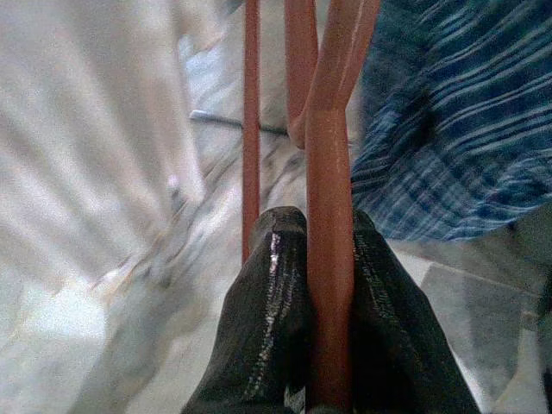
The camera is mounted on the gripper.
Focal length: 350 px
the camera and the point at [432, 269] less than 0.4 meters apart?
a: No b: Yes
a
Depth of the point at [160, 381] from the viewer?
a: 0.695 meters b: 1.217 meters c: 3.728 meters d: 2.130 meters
a
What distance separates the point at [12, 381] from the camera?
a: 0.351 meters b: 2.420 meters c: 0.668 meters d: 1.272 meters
c
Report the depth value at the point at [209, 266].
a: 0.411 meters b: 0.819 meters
b
